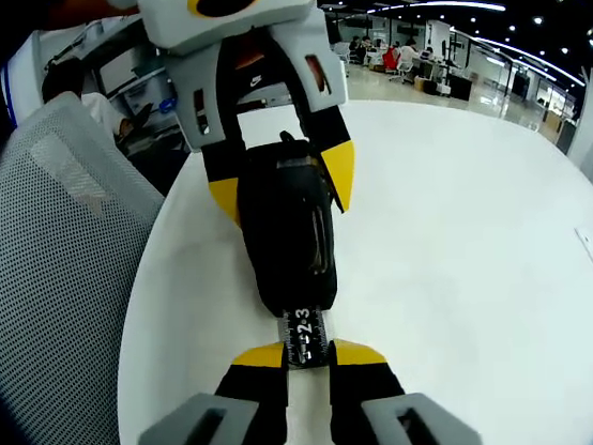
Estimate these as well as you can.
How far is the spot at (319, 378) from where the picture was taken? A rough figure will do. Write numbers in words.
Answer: ten centimetres
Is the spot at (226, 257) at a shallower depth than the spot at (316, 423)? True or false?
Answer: false
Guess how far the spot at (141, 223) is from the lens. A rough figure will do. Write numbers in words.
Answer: twenty-three centimetres
